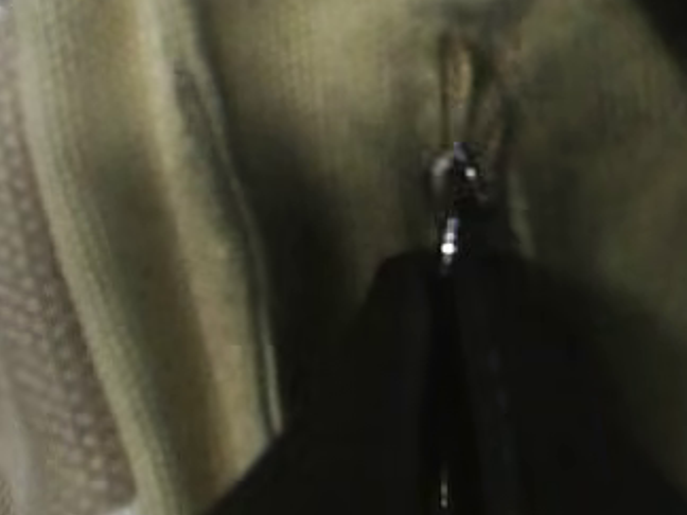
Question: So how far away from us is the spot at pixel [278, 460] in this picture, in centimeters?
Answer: 8.4

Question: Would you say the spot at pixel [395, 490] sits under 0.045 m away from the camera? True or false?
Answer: False

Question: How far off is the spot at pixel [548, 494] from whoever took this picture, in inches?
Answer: 3.0

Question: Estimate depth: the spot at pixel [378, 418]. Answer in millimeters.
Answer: 88

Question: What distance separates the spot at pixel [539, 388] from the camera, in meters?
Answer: 0.090

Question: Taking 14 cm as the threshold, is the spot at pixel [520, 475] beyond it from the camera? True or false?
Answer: False

